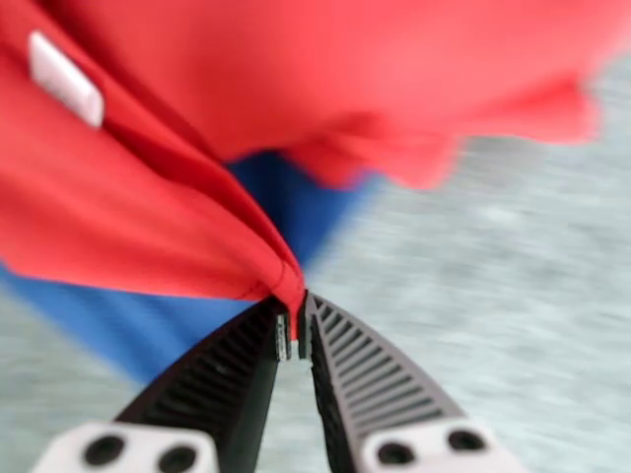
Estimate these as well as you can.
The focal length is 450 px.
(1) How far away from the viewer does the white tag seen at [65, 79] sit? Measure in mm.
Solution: 114 millimetres
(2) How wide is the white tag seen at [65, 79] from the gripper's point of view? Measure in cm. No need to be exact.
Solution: 1 centimetre
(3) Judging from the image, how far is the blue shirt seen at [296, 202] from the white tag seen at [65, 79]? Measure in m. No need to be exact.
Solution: 0.07 metres
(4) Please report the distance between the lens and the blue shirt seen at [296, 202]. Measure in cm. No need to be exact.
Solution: 13 centimetres
